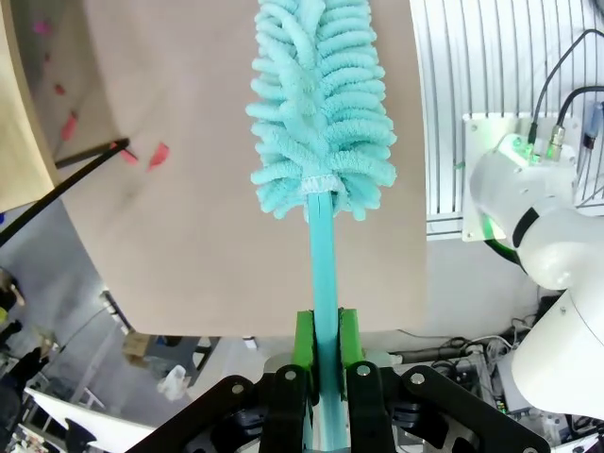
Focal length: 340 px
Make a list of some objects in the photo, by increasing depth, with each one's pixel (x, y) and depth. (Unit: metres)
- red paper scrap: [67, 131]; 0.434 m
- red paper scrap: [162, 151]; 0.438 m
- red paper scrap: [125, 154]; 0.445 m
- white plastic bag: [174, 386]; 1.549 m
- brown cardboard box: [135, 344]; 2.028 m

